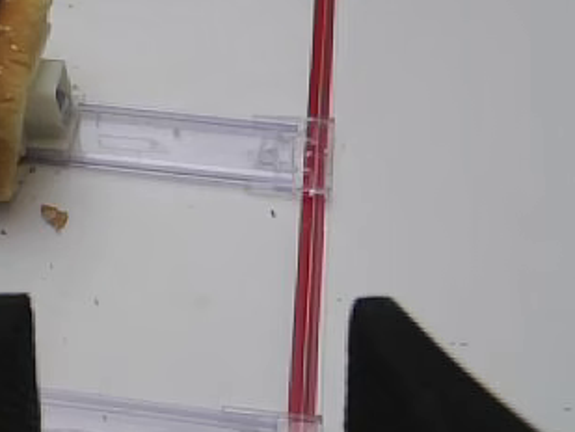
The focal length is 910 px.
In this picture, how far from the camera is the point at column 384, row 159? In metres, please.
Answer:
~0.404 metres
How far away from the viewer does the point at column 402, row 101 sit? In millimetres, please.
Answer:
~421 millimetres
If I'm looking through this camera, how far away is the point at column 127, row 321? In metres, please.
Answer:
~0.359 metres
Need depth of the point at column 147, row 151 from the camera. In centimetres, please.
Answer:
~39.6 centimetres
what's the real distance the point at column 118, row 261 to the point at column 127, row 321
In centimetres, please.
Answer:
~2.6 centimetres
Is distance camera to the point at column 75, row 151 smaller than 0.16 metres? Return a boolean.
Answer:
false
